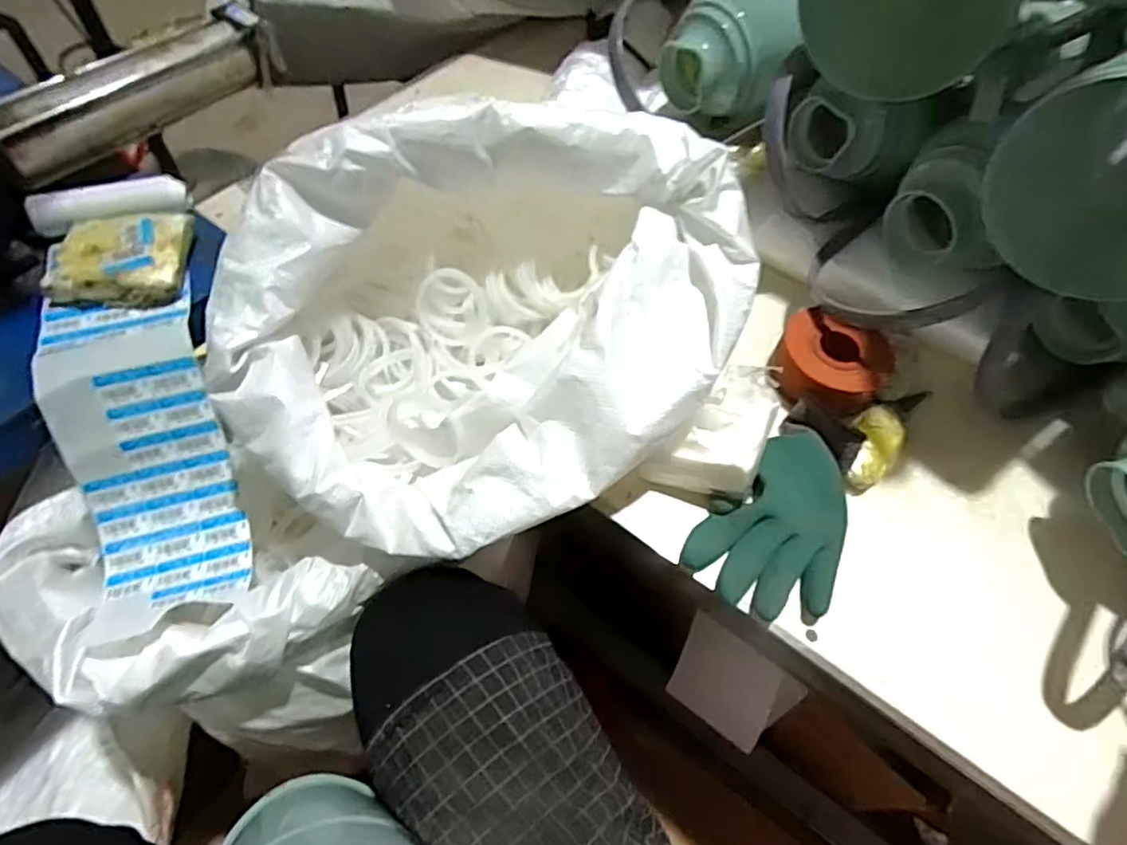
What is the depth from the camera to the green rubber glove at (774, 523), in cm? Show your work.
Edge pixels: (836, 452), (718, 594)
Actual size across the line of sight: about 15.2 cm
Size in pixels = sqrt((836 - 718)^2 + (594 - 452)^2) = 185 px
Focal length: about 620 px
Depth = focal length * actual size / size in pixels = 620 * 15.2 / 185 = 50.9 cm
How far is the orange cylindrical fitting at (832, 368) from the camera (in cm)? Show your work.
Edge pixels: (777, 343), (885, 386)
Actual size across the line of sight: about 10.8 cm
Size in pixels = sqrt((885 - 777)^2 + (386 - 343)^2) = 116 px
Depth = focal length * actual size / size in pixels = 620 * 10.8 / 116 = 57.7 cm
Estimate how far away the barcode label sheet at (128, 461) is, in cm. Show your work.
Edge pixels: (47, 301), (132, 634)
Actual size across the line of sight: about 27.9 cm
Size in pixels = sqrt((132 - 47)^2 + (634 - 301)^2) = 344 px
Depth = focal length * actual size / size in pixels = 620 * 27.9 / 344 = 50.3 cm
